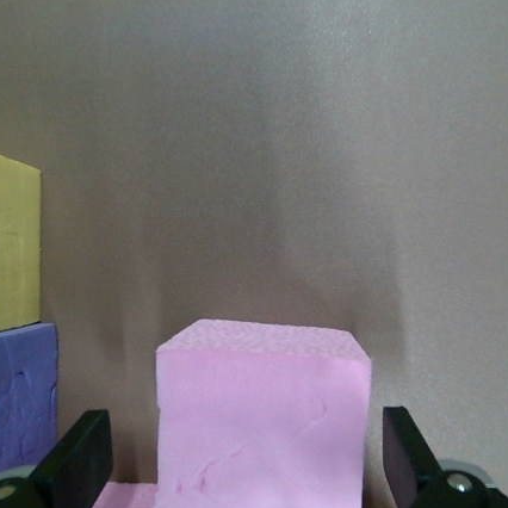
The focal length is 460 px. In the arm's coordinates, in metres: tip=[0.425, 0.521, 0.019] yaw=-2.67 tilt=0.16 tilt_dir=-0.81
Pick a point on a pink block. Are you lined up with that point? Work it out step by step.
Pink block: pixel (264, 403)
Where the gripper would land: (247, 415)
Error right in the image ≈ 0.010 m
Error up in the image ≈ 0.016 m
Image right, in the arm's axes = (cos(yaw), sin(yaw)) = (cos(-2.67), sin(-2.67)) = (-0.891, -0.454)
Image up, in the arm's axes = (-sin(yaw), cos(yaw)) = (0.454, -0.891)
Move = error right · image right + error up · image up = 0.010 · (-0.891, -0.454) + 0.016 · (0.454, -0.891) = (-0.002, -0.019) m
Target = tip + move = (0.425, 0.521) + (-0.002, -0.019) = (0.423, 0.502) m
Length of the move = √((-0.002)² + (-0.019)²) = 0.019 m
Lined up (within 0.02 m)? 0.019 < 0.02, so yes
